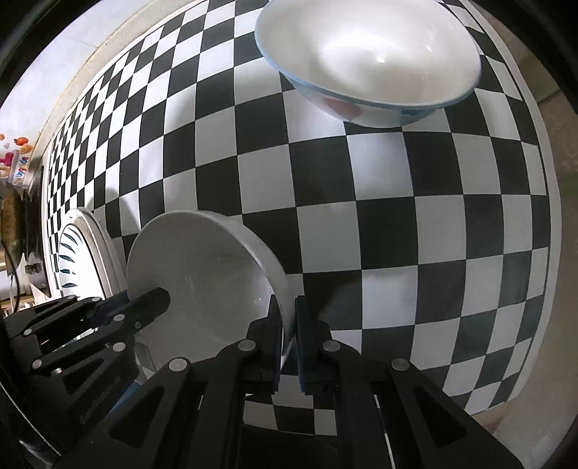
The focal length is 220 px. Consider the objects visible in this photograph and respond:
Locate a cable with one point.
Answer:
(15, 276)

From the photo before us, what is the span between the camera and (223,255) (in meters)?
0.16

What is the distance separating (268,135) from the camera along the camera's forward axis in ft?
0.49

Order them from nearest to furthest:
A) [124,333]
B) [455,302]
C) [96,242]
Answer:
[124,333]
[455,302]
[96,242]

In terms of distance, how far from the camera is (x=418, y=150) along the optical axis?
0.12 m

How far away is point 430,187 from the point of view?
0.12 metres

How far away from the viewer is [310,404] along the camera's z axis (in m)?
0.17

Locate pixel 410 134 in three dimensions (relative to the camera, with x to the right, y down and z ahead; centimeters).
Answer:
(8.6, -7.6, 12.3)

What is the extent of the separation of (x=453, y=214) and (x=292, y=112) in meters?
0.14

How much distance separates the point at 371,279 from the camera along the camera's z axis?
0.14m

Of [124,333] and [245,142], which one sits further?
[245,142]

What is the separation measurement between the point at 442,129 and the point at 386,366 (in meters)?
0.15

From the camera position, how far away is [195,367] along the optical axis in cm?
6.7

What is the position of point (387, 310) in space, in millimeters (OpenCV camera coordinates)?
(72, 47, 142)

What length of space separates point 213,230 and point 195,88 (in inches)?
5.68

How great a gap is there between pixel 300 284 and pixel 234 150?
0.11 metres

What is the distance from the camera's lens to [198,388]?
61mm

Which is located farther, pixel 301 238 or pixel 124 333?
pixel 301 238
